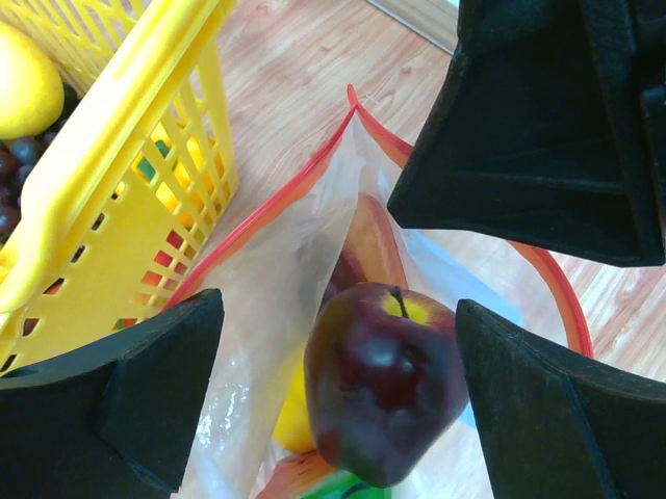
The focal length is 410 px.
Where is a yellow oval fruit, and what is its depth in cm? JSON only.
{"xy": [31, 82], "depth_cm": 28.0}
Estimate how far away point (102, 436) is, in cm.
7.6
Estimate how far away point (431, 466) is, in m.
0.338
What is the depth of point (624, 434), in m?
0.060
